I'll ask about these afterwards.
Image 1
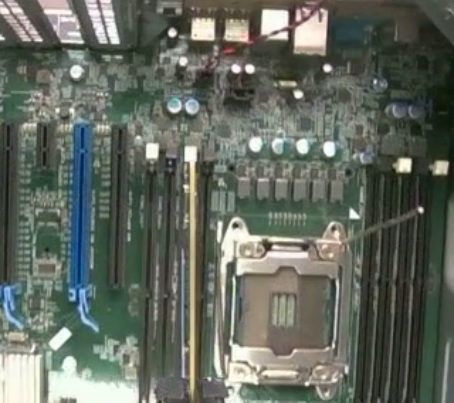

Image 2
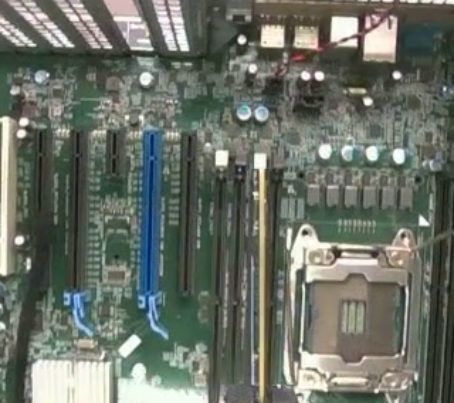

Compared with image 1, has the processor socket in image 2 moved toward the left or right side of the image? Right.
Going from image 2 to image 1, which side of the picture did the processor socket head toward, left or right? Left.
